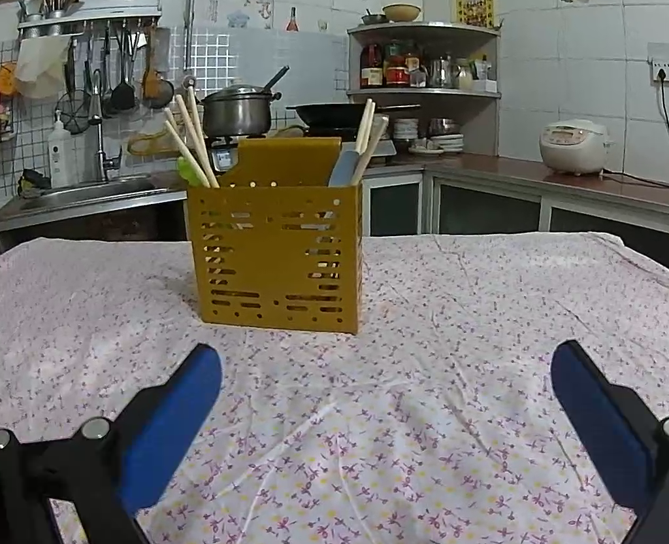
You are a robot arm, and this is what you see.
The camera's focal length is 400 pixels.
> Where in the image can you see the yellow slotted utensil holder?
278,248
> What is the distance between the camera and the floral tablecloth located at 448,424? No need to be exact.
24 cm
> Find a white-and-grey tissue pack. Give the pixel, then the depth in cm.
not in view
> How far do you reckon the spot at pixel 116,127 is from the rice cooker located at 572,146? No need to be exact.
168 cm
